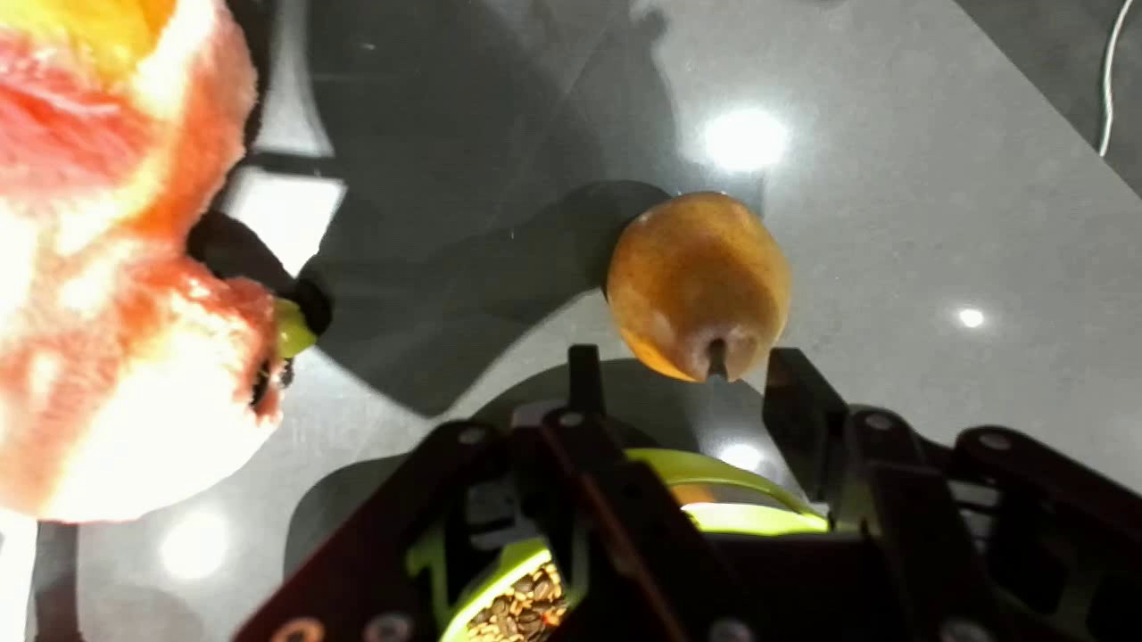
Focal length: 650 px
In normalised coordinates running from -1 at the right edge to +1 at the left edge, is the plush toy's horizontal coordinate negative or positive?
A: positive
B: negative
Answer: A
If a cover slid in from the right edge of the image, would the plush toy be hidden before or after the brown-yellow pear?
A: after
B: before
Answer: A
